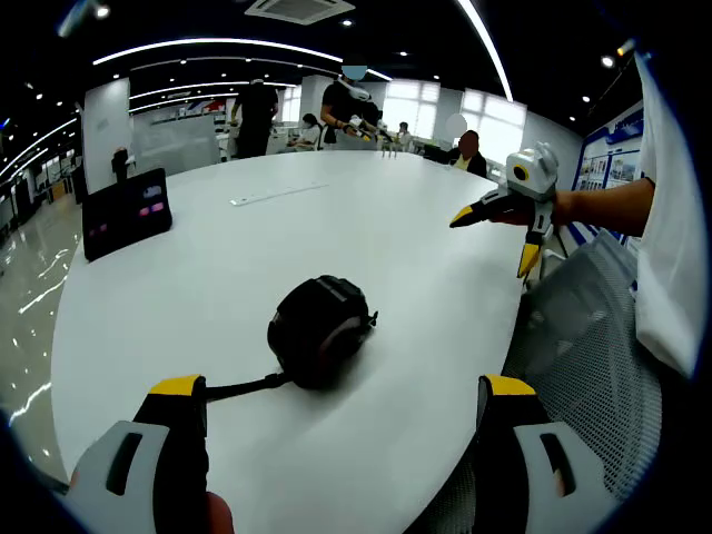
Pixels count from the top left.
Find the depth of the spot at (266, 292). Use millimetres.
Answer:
290 mm.
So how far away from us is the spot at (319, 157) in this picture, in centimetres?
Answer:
111.4 cm.
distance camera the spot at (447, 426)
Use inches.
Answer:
6.7 in.
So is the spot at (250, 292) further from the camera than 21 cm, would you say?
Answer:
Yes.
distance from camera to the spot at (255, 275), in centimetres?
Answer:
31.3 cm.
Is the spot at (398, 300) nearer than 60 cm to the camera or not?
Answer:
Yes.
